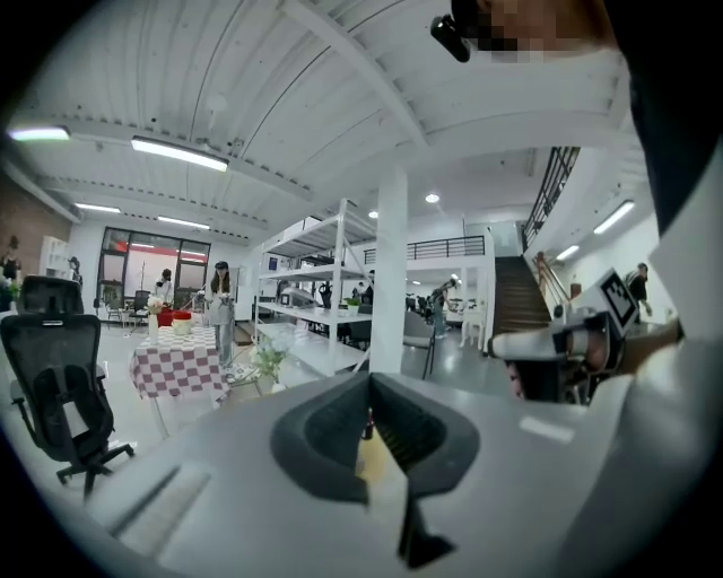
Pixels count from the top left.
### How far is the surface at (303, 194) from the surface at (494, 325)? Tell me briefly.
Around 377 centimeters, point to point.

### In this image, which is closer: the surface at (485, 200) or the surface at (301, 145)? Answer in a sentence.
The surface at (301, 145) is nearer the lens.

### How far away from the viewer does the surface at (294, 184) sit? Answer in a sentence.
It's about 229 centimeters away.

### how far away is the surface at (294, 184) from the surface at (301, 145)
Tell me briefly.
About 80 centimeters, straight-line.

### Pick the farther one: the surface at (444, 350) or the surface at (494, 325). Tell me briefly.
Probably the surface at (444, 350).

